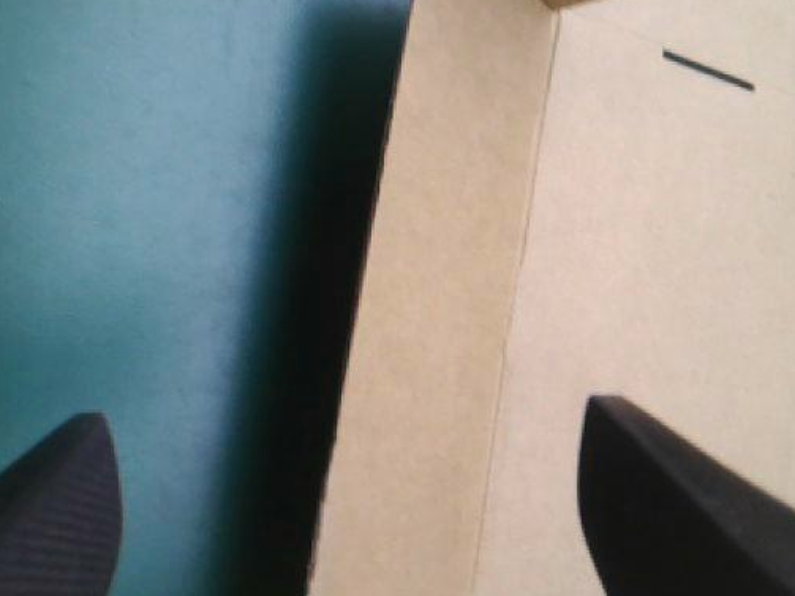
(1) Say how far the tool tip is from the teal-green cover located at x=113, y=120.
Solution: About 16.3 cm from the teal-green cover located at x=113, y=120.
(2) Please say whether the box located at x=610, y=215 lies to the right of the robot's hand. (Y/N)
Solution: Y
(3) fingertips to the box located at x=610, y=215, forward component along the gripper's pointing direction only?
Solution: Roughly 21.3 cm ahead of the tips.
